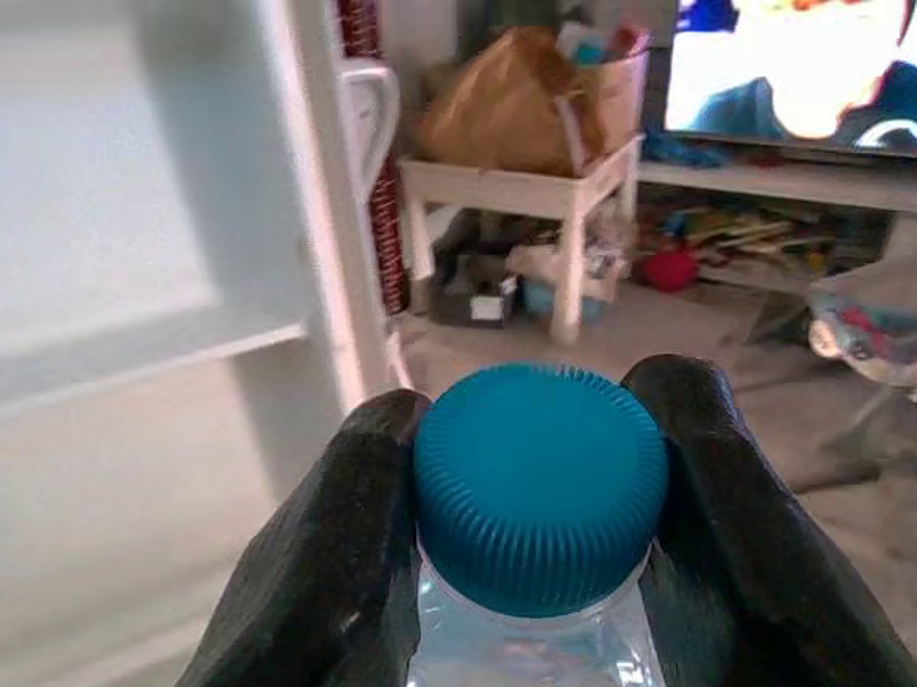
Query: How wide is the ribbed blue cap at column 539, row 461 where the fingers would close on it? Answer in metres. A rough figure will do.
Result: approximately 0.03 metres
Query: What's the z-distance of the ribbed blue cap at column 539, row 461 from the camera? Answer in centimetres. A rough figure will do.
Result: approximately 7 centimetres
